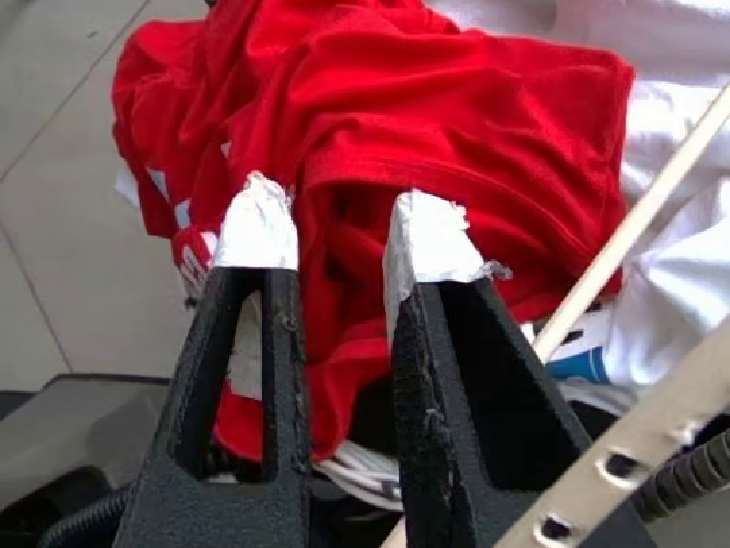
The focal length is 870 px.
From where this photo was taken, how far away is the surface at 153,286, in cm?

94.0

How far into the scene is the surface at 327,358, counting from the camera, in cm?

37.5

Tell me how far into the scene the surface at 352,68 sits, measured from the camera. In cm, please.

37.0

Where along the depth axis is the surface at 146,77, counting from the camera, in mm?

481

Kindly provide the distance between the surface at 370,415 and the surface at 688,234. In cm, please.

15.1

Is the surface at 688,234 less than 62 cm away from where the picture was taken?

Yes

